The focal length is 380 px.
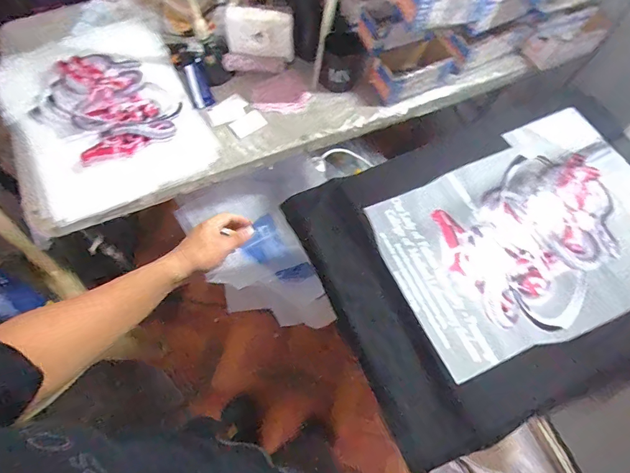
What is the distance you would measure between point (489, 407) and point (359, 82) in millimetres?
713

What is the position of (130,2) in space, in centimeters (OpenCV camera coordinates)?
(-45.7, -58.0, 94.4)

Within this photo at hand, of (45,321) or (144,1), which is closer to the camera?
(45,321)

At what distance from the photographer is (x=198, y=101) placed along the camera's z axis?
85.3 centimetres

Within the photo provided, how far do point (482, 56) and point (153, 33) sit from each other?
2.627ft

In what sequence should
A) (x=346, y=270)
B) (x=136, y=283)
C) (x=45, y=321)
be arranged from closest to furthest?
1. (x=45, y=321)
2. (x=136, y=283)
3. (x=346, y=270)

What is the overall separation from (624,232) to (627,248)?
0.029 metres

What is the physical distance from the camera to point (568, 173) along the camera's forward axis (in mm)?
657

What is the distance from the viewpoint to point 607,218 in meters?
0.620

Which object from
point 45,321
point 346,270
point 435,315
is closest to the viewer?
point 45,321

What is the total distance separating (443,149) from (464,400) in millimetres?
727

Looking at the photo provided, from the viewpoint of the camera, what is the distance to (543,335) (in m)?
0.537

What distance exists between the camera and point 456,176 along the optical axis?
0.639 meters

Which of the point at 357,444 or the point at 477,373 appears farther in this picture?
the point at 357,444

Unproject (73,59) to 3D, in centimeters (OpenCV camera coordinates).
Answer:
(-60.4, -44.2, 94.9)

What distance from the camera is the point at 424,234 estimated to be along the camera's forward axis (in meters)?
0.600

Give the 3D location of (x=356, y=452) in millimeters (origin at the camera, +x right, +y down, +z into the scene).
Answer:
(147, 776, 1366)

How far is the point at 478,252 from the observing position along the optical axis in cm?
59.1

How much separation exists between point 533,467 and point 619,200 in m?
0.779

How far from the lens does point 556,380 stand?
1.680 ft

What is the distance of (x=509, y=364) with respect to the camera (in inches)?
20.49

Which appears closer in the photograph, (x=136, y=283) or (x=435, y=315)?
(x=136, y=283)

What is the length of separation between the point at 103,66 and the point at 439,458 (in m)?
1.097
